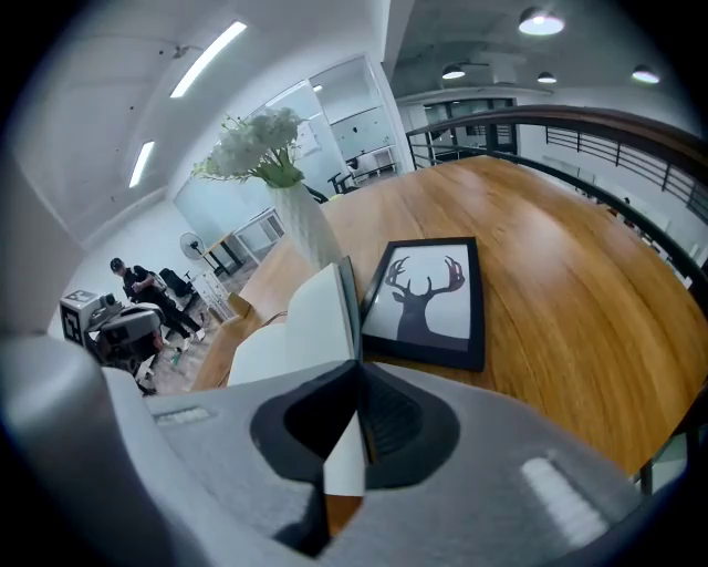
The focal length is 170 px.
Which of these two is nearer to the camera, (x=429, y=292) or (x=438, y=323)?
(x=438, y=323)

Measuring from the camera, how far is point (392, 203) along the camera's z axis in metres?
0.487

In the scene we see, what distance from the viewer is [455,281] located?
0.654 feet

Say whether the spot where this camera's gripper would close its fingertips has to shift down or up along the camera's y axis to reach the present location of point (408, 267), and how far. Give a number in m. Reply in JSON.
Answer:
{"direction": "up", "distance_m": 0.071}

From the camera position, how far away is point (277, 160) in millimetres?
191

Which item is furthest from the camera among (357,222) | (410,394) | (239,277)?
(239,277)

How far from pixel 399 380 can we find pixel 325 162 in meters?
3.297

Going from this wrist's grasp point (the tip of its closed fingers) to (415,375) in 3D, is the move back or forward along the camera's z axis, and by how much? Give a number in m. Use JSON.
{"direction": "back", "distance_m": 0.021}

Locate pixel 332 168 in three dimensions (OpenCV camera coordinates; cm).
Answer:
(-43.3, -195.0, 261.9)

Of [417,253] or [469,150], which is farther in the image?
[469,150]

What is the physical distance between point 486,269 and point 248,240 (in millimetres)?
4520

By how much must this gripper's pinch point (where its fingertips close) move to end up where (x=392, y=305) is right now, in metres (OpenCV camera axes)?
(0.053, -0.019, 0.109)

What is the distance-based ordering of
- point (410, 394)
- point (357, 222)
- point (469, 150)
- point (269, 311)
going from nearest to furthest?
point (410, 394)
point (269, 311)
point (357, 222)
point (469, 150)

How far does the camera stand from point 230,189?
2.855 meters

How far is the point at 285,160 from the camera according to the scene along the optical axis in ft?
0.650

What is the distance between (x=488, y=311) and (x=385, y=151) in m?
4.636

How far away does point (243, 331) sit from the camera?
318mm

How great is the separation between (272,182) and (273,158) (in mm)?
37

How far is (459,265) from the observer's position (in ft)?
0.700

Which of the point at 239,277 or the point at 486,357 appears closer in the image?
the point at 486,357

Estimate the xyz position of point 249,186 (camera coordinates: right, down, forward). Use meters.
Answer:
(-2.209, -1.907, 2.827)

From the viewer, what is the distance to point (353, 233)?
43.4 centimetres

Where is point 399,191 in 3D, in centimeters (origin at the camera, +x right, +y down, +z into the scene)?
(15.3, -31.5, 54.5)

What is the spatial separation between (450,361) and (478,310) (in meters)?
0.066

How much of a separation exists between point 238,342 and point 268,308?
0.100 meters

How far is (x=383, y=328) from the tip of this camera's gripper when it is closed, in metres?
0.097

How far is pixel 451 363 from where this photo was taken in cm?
13.7
